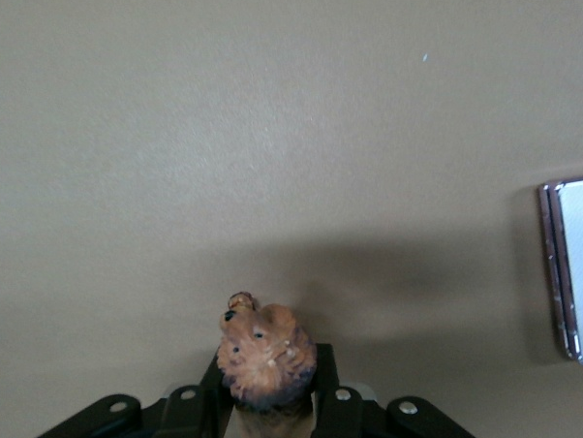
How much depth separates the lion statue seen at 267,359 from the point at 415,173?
2.1 inches behind.
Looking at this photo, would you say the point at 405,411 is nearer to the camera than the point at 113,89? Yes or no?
yes
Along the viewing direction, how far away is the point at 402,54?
Close to 6.8 inches.
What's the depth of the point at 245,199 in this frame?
Somewhere near 7.1 inches.
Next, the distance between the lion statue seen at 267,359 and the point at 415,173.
~4.3 inches
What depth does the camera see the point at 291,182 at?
Roughly 7.0 inches.
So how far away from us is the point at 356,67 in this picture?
Approximately 6.8 inches.
